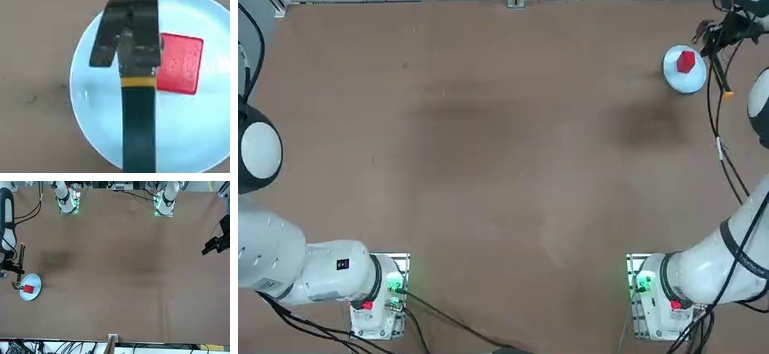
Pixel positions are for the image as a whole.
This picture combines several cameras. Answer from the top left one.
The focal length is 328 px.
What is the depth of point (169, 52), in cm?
28.4
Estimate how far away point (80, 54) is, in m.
0.312
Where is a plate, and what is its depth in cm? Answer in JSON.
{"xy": [221, 117], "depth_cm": 32.9}
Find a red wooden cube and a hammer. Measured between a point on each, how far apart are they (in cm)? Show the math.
Red wooden cube: at (181, 63), depth ≈ 28.4 cm
Hammer: at (138, 117), depth ≈ 12.2 cm
Difference in the image plane ≈ 4.3 cm
Depth difference = 28.4 - 12.2 = 16.2 cm
Distance = sqrt(difference in the image plane^2 + depth difference^2) = sqrt(4.3^2 + 16.2^2) = 16.8 cm
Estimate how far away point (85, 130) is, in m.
0.316
